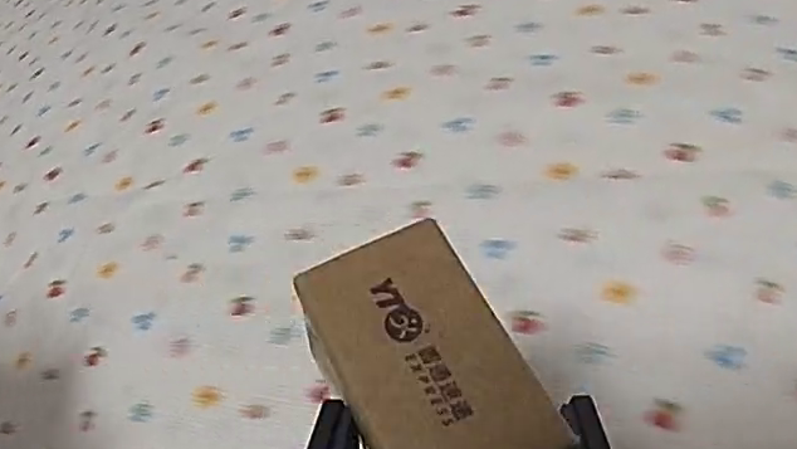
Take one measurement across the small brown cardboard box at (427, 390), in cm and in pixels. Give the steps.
True span ~ 2.7 cm
Edges: (356, 424), (517, 347)
Span in pixels = sqrt((517 - 356)**2 + (424 - 347)**2) = 178 px
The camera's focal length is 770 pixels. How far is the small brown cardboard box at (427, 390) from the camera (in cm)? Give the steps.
Distance from the camera = focal length * true span / span in pixels = 770 * 2.7 / 178 = 11.7 cm
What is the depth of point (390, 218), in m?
0.241
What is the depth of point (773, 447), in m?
0.159
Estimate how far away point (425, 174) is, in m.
0.249
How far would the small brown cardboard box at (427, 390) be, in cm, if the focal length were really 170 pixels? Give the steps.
Distance from the camera = focal length * true span / span in pixels = 170 * 2.7 / 178 = 2.6 cm
